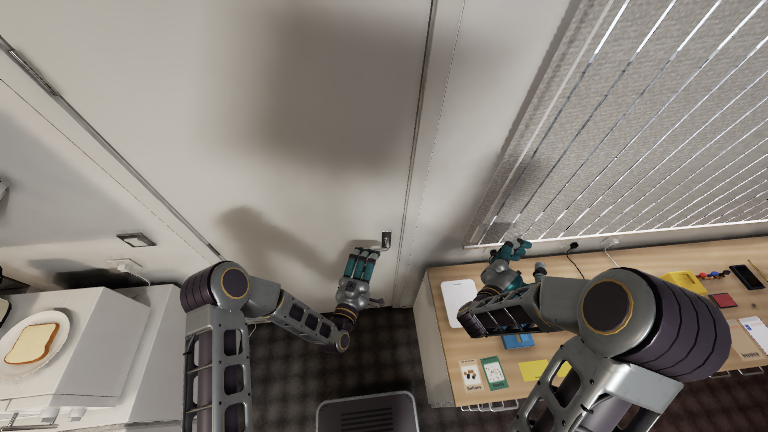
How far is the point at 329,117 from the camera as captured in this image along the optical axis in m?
0.714

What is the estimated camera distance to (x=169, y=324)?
4.080 ft

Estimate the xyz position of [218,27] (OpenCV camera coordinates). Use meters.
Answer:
(-0.311, -0.355, 0.529)

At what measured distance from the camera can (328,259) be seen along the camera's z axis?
53.51 inches

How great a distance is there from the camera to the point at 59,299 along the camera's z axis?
0.967 metres

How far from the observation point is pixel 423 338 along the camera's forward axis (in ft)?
5.586

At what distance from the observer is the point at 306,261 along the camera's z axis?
1352 mm

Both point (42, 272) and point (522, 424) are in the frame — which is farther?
point (42, 272)

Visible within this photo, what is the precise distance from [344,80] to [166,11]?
0.333 meters

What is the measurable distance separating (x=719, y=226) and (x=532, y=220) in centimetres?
117.9

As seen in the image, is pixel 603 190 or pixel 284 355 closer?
pixel 603 190

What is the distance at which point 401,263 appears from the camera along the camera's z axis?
4.772 feet

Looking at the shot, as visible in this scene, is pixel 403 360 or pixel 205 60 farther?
pixel 403 360

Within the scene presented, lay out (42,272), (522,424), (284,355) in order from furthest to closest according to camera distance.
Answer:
(284,355) > (42,272) > (522,424)

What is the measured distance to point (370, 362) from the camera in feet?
6.160

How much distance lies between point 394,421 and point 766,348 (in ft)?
5.712

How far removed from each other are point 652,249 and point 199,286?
2.083 meters

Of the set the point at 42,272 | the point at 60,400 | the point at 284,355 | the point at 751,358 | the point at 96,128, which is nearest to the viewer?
the point at 96,128

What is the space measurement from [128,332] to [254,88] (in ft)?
3.627

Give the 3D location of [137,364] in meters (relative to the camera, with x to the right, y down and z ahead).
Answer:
(-0.962, 0.580, 1.098)

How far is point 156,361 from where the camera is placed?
1.152m

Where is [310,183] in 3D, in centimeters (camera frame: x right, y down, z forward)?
(-23.7, -10.5, 90.7)

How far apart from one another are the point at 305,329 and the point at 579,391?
0.649m
